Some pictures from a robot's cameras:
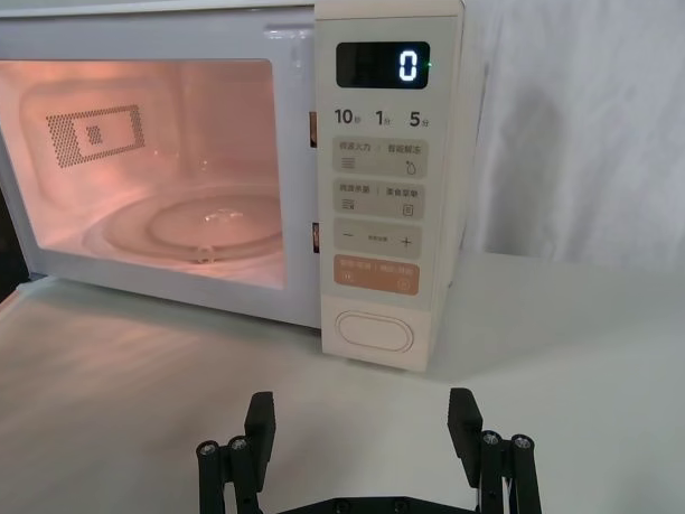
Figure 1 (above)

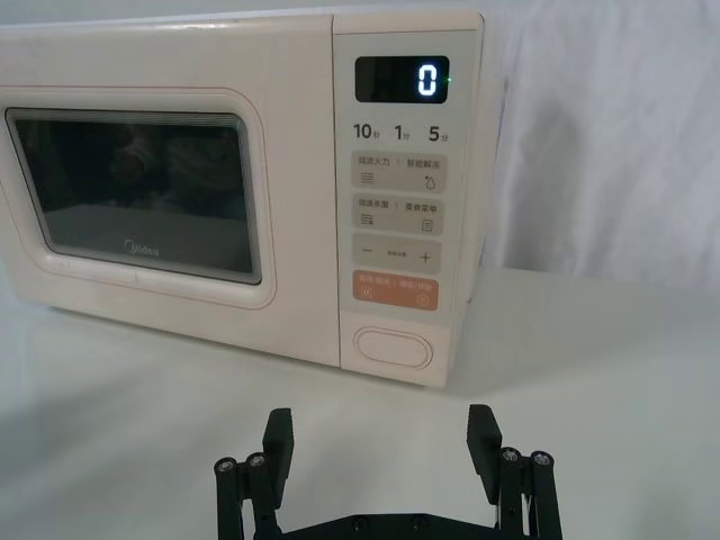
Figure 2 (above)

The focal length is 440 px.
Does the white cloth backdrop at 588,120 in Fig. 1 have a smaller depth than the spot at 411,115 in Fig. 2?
No.
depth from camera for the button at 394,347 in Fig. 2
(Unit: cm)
31.5 cm.
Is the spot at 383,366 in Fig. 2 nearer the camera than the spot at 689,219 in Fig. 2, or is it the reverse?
The spot at 383,366 in Fig. 2.
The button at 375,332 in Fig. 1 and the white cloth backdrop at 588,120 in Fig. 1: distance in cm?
40.6 cm.
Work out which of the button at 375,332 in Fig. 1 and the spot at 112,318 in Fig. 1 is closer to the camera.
The button at 375,332 in Fig. 1.
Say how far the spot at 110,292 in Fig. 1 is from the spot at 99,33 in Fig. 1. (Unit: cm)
25.5 cm.
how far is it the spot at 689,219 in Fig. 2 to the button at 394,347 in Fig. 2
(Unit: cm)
44.5 cm.
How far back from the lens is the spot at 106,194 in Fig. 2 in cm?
35.4 cm.
